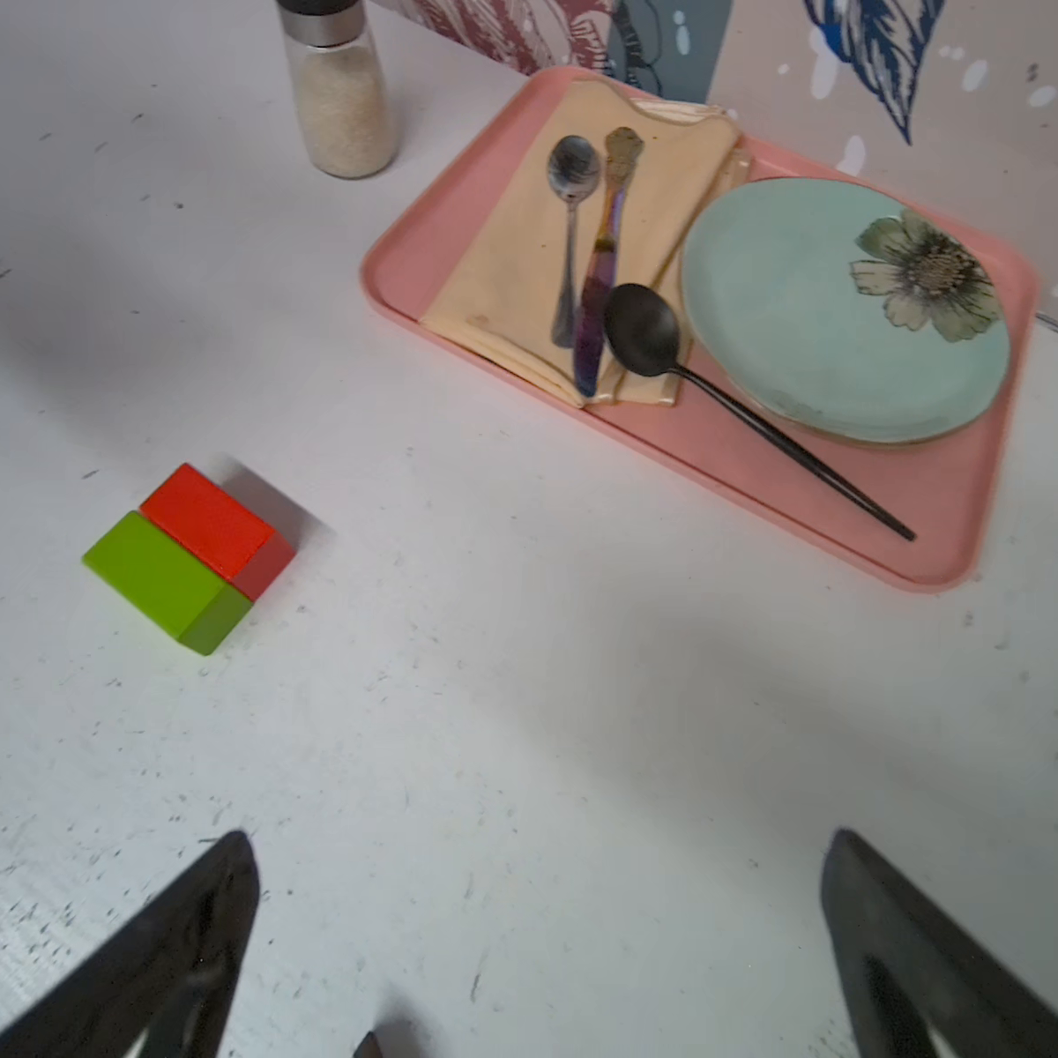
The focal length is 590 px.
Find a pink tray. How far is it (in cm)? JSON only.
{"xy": [930, 482], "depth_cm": 33.2}
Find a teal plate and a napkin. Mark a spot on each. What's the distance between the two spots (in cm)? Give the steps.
Teal plate: pixel (842, 306), depth: about 37.5 cm
Napkin: pixel (495, 302), depth: about 34.9 cm
Offset in the image plane: about 21.7 cm
Depth offset = 37.5 - 34.9 = 2.6 cm
Total distance = sqrt(offset in the image plane^2 + depth offset^2) = sqrt(21.7^2 + 2.6^2) = 21.9 cm
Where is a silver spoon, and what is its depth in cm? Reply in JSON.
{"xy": [572, 167], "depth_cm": 40.0}
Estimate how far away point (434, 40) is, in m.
0.487
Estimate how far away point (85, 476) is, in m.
0.311
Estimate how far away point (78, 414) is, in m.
0.326
